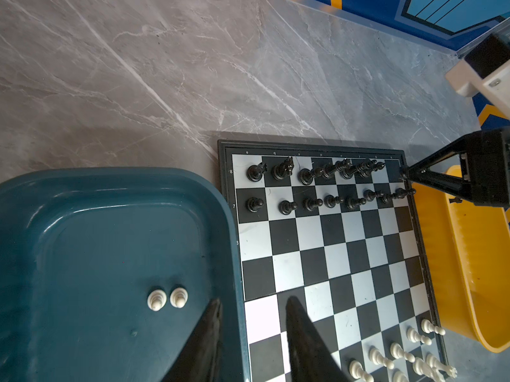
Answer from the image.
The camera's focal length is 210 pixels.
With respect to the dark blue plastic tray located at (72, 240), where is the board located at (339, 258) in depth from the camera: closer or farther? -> farther
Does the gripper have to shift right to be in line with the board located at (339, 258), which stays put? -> yes
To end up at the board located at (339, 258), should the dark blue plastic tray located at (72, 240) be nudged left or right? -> right
